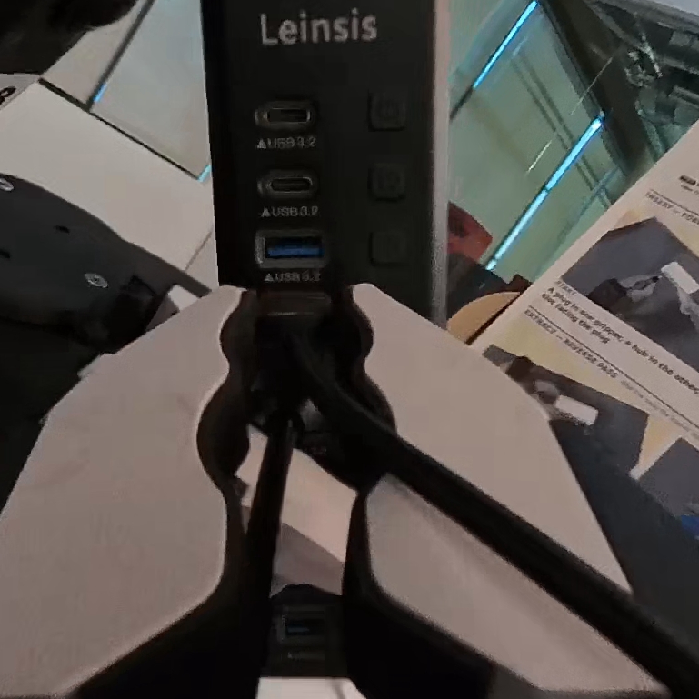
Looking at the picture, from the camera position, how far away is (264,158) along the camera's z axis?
0.486 feet

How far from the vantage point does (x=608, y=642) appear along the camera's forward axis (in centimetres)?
7.0

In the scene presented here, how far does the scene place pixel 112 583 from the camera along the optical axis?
2.86 inches

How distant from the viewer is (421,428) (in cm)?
9.5

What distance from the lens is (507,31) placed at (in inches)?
178.05

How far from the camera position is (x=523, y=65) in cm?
479.8

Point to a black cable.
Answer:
(559,562)

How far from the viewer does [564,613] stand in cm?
7.3

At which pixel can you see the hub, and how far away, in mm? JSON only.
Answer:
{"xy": [323, 127], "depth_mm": 146}
